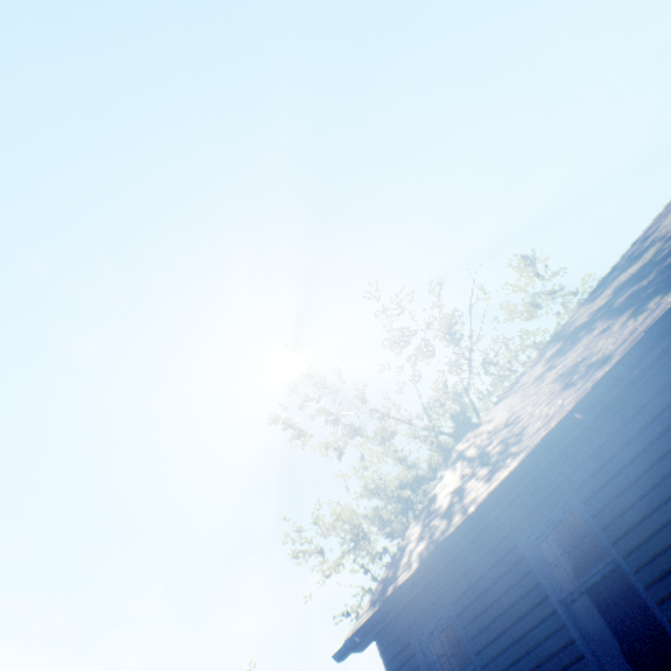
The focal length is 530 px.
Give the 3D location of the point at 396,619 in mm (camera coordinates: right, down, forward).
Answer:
(936, 4344, 7854)

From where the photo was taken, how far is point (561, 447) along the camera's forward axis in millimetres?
5938

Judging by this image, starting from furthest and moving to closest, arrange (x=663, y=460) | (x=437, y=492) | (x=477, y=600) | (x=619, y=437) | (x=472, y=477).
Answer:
1. (x=437, y=492)
2. (x=472, y=477)
3. (x=477, y=600)
4. (x=619, y=437)
5. (x=663, y=460)

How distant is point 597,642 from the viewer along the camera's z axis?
33.3ft

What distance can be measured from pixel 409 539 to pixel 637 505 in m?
5.39

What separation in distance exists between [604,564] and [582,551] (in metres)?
0.28

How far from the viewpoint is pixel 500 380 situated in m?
21.4

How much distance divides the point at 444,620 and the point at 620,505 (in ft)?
10.4

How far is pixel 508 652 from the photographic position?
6167mm

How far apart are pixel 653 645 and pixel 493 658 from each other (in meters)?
1.93

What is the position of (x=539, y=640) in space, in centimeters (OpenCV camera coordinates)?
(237, 354, 586)

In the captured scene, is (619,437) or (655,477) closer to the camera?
(655,477)

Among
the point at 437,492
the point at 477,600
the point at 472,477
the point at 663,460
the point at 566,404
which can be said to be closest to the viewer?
the point at 663,460

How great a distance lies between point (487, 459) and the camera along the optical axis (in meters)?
8.47

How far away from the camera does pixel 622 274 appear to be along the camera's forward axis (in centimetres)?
954

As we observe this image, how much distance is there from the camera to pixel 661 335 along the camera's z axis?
5.03 m

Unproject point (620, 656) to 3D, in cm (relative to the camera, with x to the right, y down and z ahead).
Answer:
(577, 652, 1012)

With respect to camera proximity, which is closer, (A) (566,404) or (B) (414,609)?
(A) (566,404)

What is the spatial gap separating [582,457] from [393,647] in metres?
4.34

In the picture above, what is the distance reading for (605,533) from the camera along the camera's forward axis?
17.9 feet

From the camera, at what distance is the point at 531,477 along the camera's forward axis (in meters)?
6.19

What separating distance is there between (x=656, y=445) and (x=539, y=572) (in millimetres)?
2066

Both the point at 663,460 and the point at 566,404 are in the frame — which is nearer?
the point at 663,460
